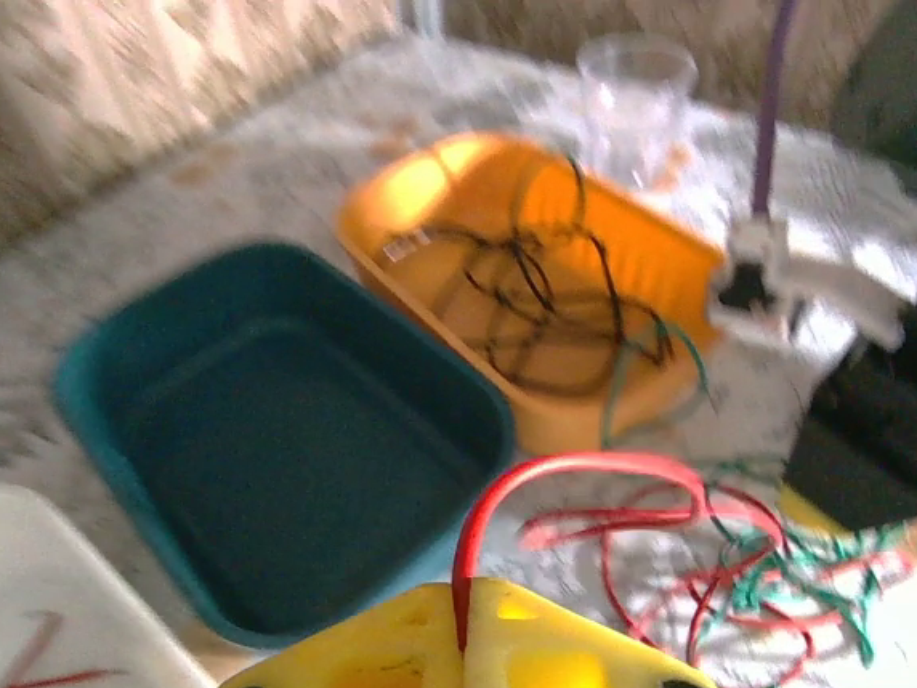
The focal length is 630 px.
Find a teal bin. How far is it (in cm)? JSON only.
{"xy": [289, 465], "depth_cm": 35.9}
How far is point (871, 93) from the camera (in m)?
0.186
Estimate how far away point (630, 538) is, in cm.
32.0
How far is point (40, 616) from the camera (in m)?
0.309
